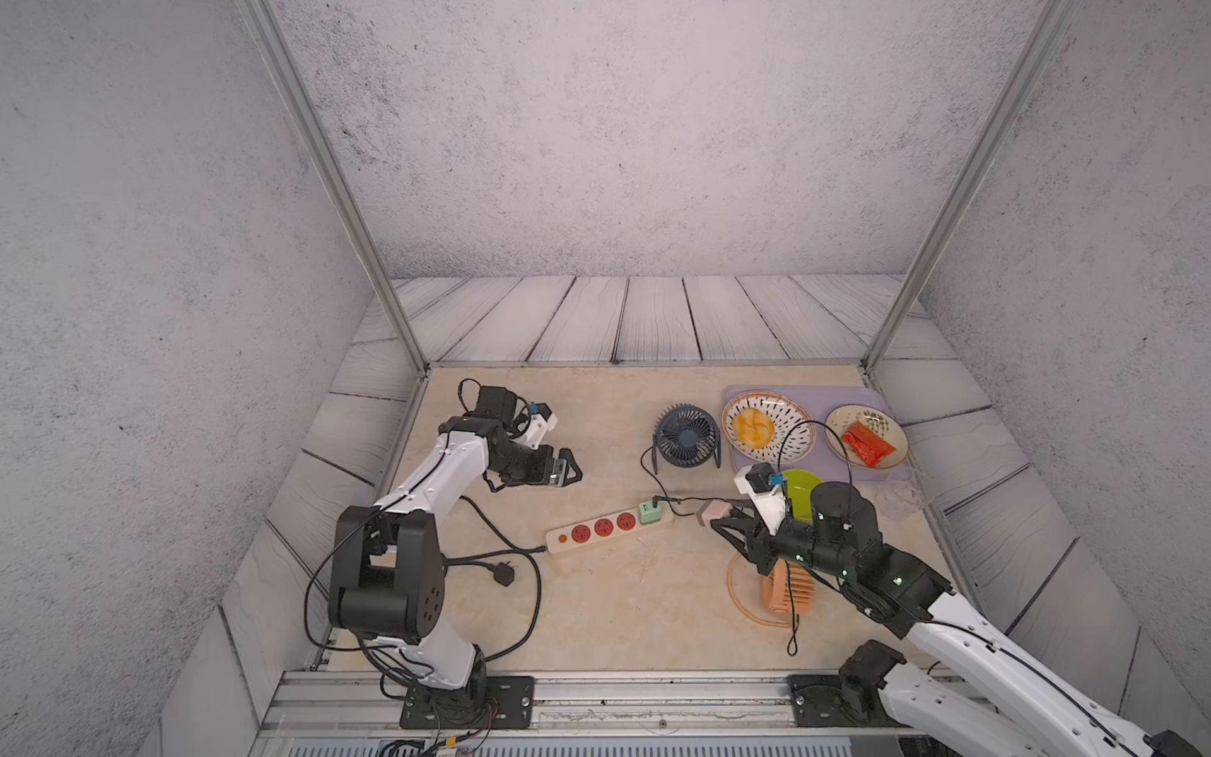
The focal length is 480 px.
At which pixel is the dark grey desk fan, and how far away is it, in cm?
(692, 422), 97.0 cm
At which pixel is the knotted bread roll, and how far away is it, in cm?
(754, 428), 104.9 cm
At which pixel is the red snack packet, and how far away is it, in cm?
(858, 439), 104.5 cm
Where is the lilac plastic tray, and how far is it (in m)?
(822, 401), 1.120 m
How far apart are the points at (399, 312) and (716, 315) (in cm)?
75.7
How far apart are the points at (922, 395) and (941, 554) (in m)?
0.363
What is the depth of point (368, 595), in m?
0.465
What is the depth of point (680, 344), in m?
1.229
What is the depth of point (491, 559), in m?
0.905
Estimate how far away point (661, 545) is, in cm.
91.9
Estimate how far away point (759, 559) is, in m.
0.643
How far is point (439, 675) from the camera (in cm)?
59.0
